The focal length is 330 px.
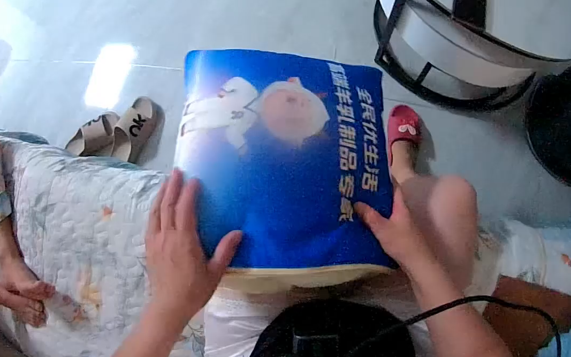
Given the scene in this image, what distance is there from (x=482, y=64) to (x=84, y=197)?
98.7 cm

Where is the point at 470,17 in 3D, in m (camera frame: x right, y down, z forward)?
(0.376, -0.315, 0.527)

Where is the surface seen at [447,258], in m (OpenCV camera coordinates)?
(0.245, 0.125, 0.446)

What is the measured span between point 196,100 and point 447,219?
40.4 centimetres

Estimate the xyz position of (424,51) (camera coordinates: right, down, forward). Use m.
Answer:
(0.366, -0.326, 0.756)

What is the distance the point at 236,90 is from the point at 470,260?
43.4cm

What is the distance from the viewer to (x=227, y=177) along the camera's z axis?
0.363 metres

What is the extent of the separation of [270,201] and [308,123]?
11.4 centimetres

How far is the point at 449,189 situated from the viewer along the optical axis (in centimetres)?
46.9

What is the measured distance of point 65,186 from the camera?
0.587m

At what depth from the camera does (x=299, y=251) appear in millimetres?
360

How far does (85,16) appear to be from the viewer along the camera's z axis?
3.497 feet

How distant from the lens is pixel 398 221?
0.398 meters

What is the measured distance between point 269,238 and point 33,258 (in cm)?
63.2

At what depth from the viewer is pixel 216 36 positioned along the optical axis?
103.1cm

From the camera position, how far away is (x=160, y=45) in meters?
1.016

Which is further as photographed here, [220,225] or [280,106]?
[280,106]

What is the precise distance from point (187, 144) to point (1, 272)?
65.9 centimetres

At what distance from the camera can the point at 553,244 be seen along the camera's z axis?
18.92 inches
